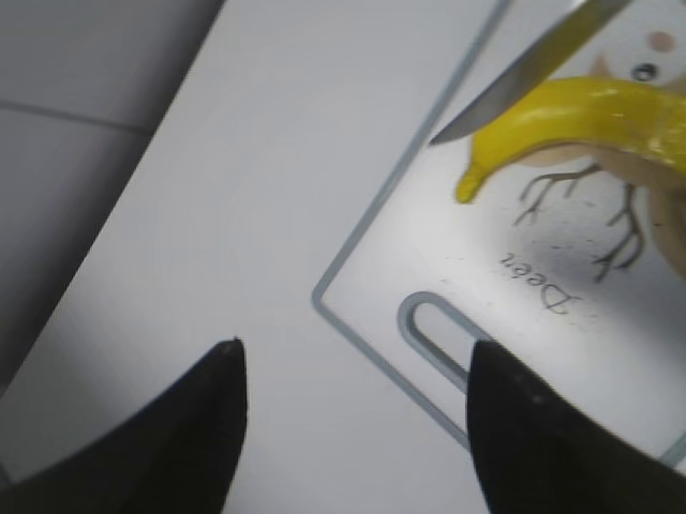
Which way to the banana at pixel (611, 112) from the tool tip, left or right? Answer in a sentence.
To line up with the banana at pixel (611, 112), the gripper must shift right.

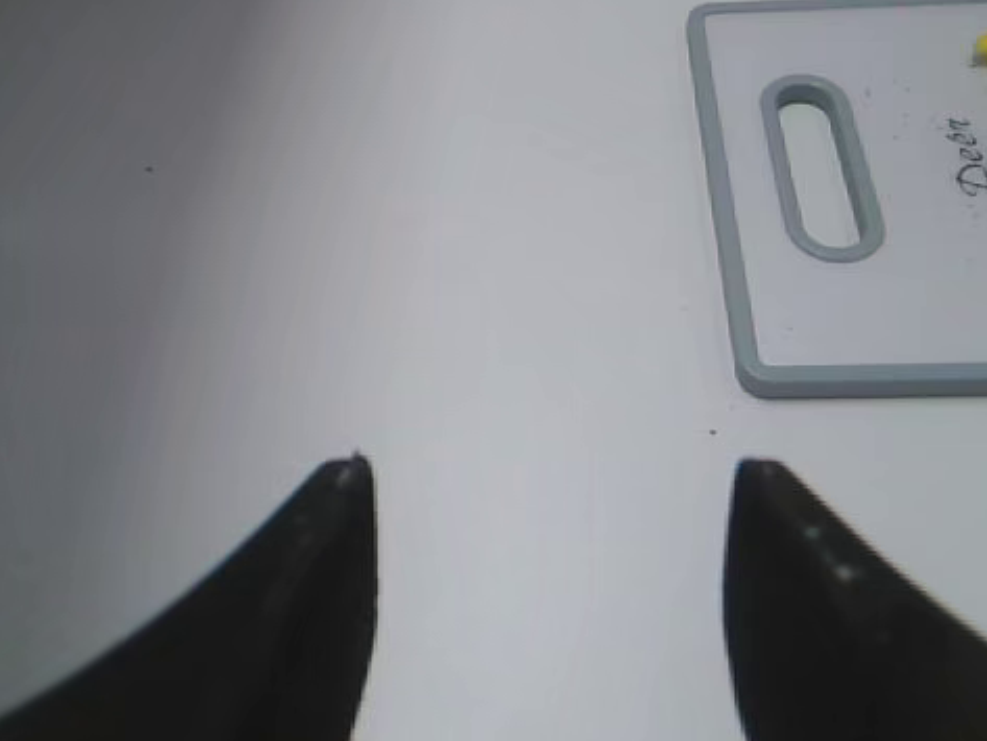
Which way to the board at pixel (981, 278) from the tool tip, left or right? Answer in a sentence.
To line up with the board at pixel (981, 278), the gripper must shift right.

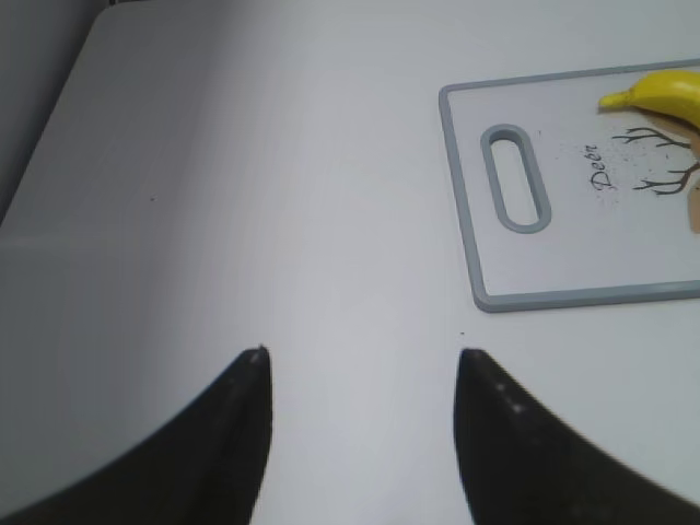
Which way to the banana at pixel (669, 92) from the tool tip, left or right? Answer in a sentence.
To line up with the banana at pixel (669, 92), the gripper must shift right.

